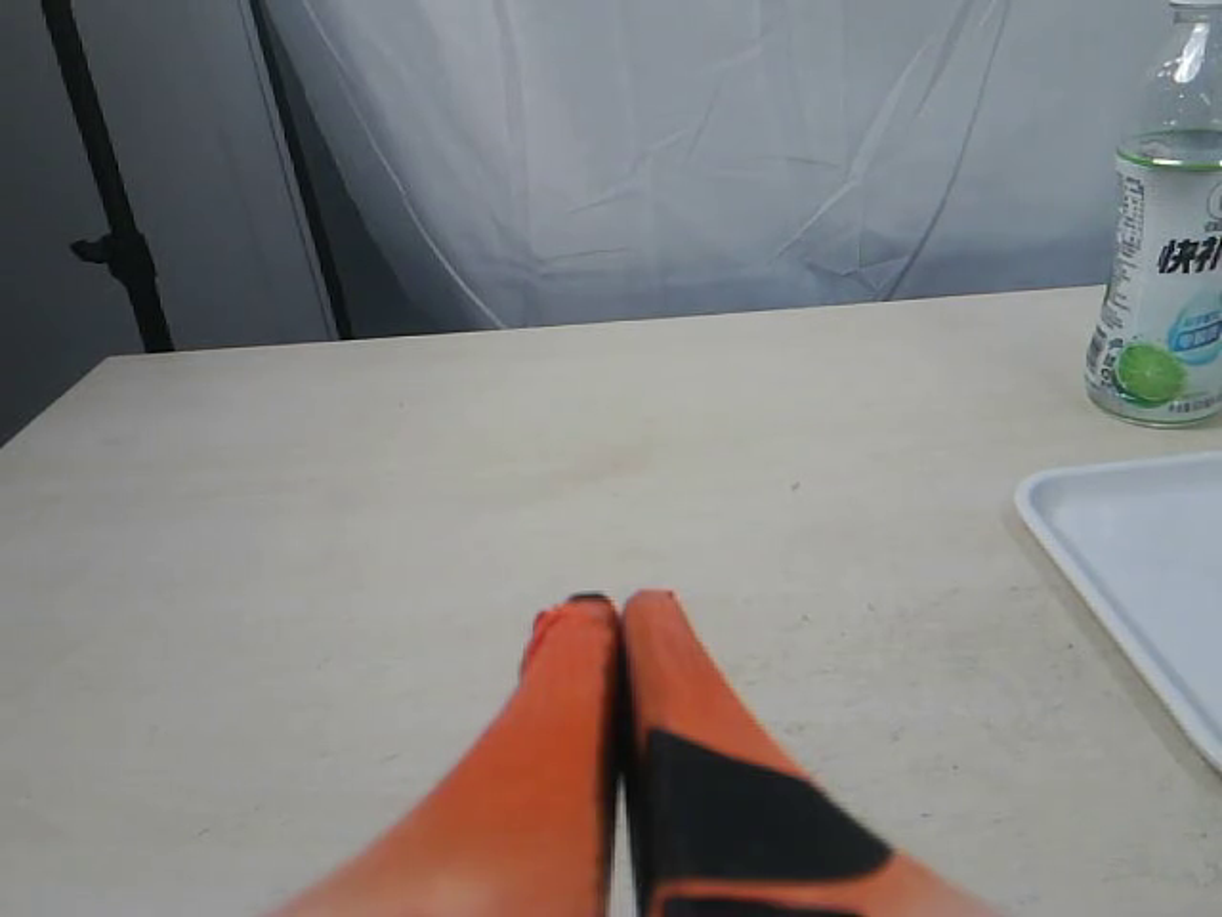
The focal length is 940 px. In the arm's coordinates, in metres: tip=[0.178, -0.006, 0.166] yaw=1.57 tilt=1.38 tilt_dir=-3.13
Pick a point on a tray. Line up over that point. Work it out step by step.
Tray: at (1127, 554)
Spot straight below the gripper: below the image
Offset right in the image ≈ 0.227 m
Offset up in the image ≈ 0.253 m
Image right, in the arm's axes = (cos(yaw), sin(yaw)) = (cos(1.57), sin(1.57)) = (0.001, 1.000)
Image up, in the arm's axes = (-sin(yaw), cos(yaw)) = (-1.000, 0.001)
Move = offset right × image right + offset up × image up = 0.227 × (0.001, 1.000) + 0.253 × (-1.000, 0.001) = (-0.253, 0.227) m
Target = tip + move = (0.178, -0.006) + (-0.253, 0.227) = (-0.075, 0.221) m
Length of the move = √((-0.253)² + 0.227²) = 0.340 m
Lined up before the move (within 0.02 m)? 0.340 ≥ 0.02, so no
